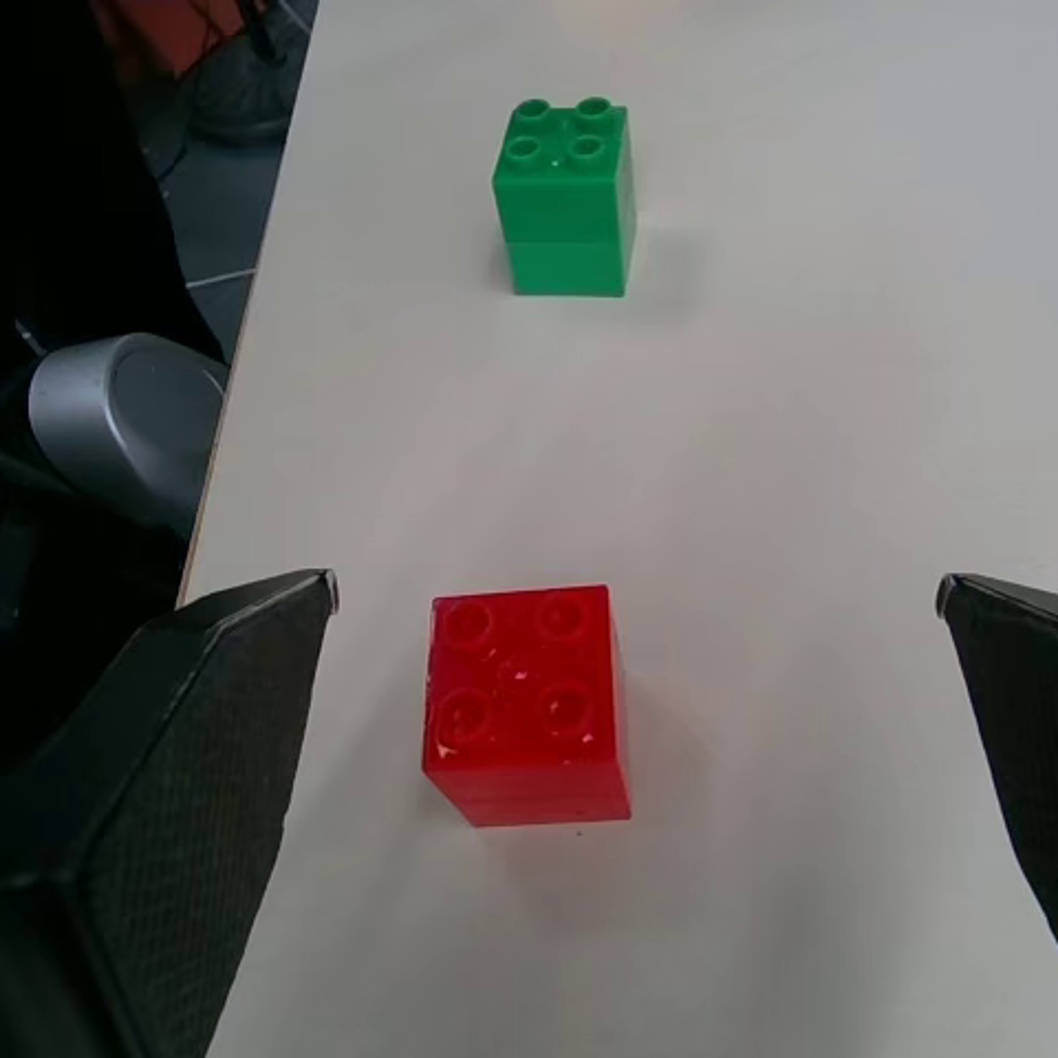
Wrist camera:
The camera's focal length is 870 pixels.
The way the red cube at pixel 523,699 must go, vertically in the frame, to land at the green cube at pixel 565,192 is up.
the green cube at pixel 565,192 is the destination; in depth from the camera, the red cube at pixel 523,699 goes farther
